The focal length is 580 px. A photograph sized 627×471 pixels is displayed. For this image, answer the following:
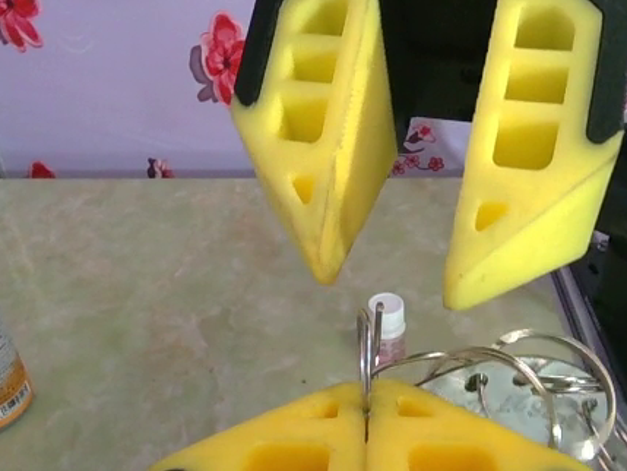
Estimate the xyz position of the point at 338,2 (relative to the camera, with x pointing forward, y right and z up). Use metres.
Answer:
(0.120, 0.005, 0.050)

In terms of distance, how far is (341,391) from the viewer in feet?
0.29

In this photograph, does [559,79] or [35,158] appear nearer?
[559,79]

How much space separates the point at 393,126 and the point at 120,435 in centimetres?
32.8

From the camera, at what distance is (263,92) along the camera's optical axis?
118 millimetres

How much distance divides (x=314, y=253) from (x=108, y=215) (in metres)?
0.61

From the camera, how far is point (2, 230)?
26.14 inches

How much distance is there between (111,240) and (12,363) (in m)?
0.23

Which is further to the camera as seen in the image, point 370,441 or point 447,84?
point 447,84

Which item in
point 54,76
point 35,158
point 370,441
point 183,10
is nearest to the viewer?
point 370,441

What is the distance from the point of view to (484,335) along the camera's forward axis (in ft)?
1.47

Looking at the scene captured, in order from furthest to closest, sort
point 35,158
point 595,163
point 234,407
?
1. point 35,158
2. point 234,407
3. point 595,163

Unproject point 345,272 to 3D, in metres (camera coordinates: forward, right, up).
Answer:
(0.540, 0.031, -0.034)

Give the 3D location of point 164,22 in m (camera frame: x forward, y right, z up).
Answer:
(0.707, -0.184, 0.263)

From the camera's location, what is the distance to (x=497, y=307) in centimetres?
47.6

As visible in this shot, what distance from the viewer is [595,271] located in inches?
19.32

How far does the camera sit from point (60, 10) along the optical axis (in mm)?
718

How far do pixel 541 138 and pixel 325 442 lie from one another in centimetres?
6.5

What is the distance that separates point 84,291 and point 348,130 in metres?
0.49

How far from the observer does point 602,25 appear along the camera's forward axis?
10.0cm

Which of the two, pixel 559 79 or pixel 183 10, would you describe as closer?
pixel 559 79

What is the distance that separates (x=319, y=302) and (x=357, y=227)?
379 mm

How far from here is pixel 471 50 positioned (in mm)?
149
